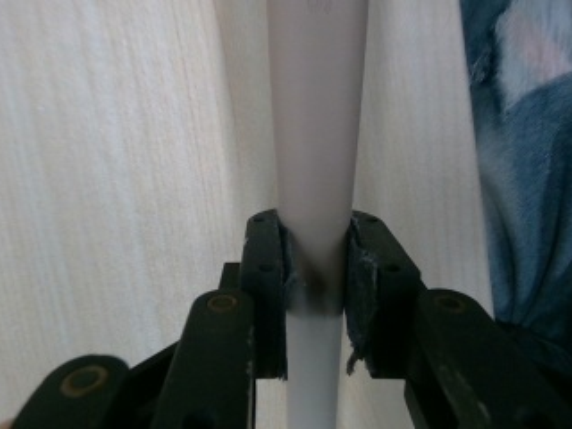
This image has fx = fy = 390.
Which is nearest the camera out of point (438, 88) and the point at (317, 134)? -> The point at (317, 134)
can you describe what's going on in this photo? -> a black two-jawed gripper is closed around a smooth, pale greyish cylindrical object. behind it is a light wood-grain surface, and on the right there's some worn blue denim with a frayed, ripped patch.
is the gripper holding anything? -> yes, it's gripping a smooth, pale grey rod-like object between its jaws.
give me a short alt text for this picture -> black gripper clamping a pale rod above light wood
